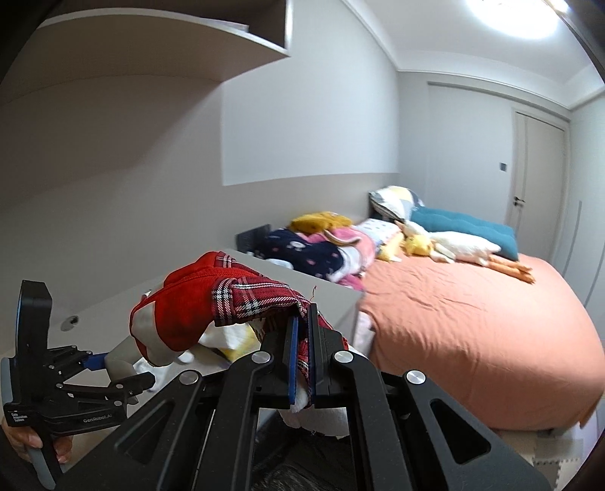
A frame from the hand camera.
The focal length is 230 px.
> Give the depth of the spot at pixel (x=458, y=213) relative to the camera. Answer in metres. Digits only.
1.764
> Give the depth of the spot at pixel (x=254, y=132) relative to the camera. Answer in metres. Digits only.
0.743
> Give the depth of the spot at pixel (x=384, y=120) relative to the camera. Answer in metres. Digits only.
1.906
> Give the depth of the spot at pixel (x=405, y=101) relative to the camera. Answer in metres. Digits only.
2.273
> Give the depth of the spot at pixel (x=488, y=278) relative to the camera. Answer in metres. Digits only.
1.078
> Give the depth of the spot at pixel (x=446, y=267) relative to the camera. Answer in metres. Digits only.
1.239
